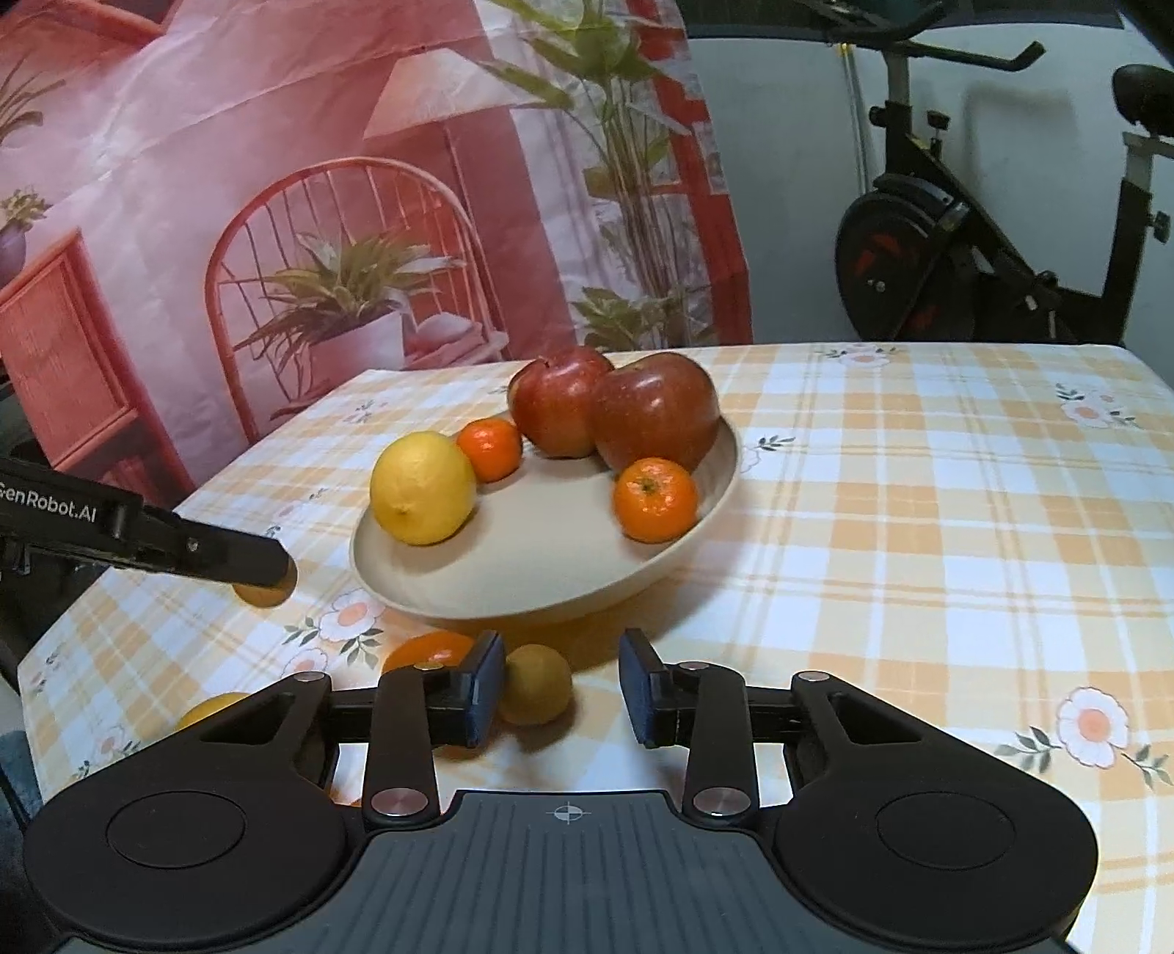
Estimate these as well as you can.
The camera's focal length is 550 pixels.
Where the similar fruit at pixel (422, 481) currently is, that's where the beige plate at pixel (540, 555) should go; what's the move in the camera's left/right, up/down and forward/back directions? Report lengths in cm.
Left: 5.6 centimetres, up: 3.4 centimetres and forward: 0.2 centimetres.

Is the 7 centimetres finger gap too small to fit the similar fruit at pixel (422, 481)? Reply YES or NO.
NO.

